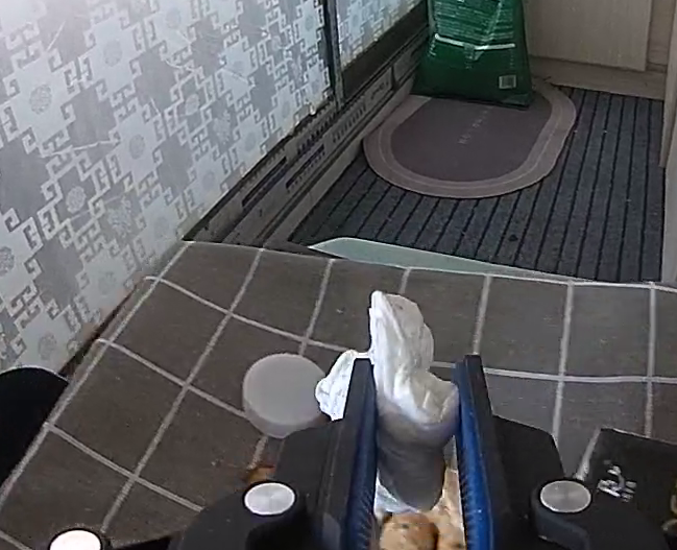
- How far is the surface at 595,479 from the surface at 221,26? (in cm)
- 78.0 centimetres
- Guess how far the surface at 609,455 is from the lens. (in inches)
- 6.7 inches
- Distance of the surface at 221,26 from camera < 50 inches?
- yes
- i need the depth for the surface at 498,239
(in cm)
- 99.3 centimetres
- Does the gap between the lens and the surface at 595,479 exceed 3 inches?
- yes
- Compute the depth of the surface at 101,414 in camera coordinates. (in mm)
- 203 millimetres
